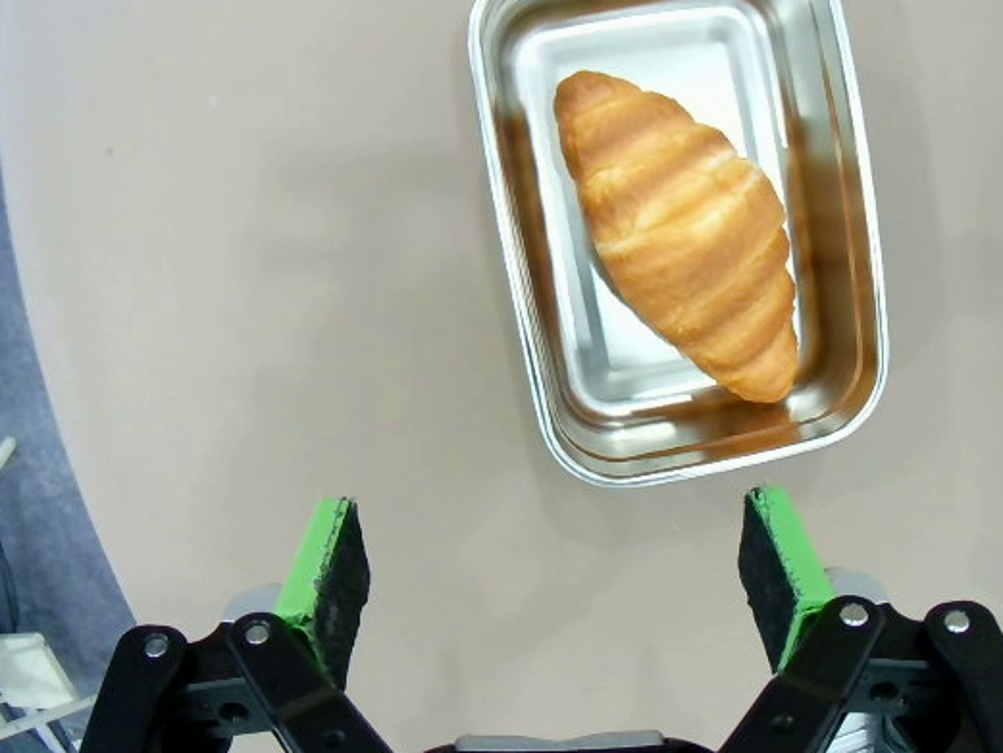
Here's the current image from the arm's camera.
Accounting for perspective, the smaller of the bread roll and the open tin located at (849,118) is the bread roll.
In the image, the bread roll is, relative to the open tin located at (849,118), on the left.
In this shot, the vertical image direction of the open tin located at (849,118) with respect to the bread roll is up.
